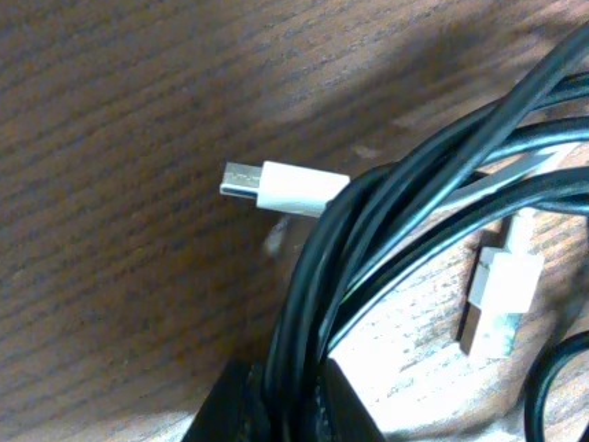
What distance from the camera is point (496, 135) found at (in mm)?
77

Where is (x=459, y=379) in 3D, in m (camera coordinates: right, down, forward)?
(0.041, 0.039, 0.110)

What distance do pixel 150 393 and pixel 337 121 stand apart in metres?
0.07

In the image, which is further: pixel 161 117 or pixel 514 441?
pixel 514 441

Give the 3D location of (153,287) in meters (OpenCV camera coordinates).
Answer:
(-0.028, 0.013, 0.087)

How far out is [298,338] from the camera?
76mm

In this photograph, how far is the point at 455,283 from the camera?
103 mm

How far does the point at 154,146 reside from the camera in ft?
0.27

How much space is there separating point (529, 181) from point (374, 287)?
1.45 inches

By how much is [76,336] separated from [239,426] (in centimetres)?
4.4

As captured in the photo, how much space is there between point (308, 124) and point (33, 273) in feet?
0.19

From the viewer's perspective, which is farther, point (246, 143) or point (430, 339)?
point (430, 339)

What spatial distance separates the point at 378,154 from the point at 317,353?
41mm

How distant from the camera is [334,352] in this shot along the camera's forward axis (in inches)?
3.94

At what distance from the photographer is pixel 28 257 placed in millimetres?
81

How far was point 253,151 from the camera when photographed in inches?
3.38

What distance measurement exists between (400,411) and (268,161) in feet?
0.23

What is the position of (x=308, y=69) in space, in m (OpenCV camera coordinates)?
(0.003, -0.029, 0.085)

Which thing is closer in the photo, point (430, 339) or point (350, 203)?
point (350, 203)

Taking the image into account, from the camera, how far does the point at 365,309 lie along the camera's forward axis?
86 mm

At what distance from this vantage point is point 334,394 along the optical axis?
6.8cm
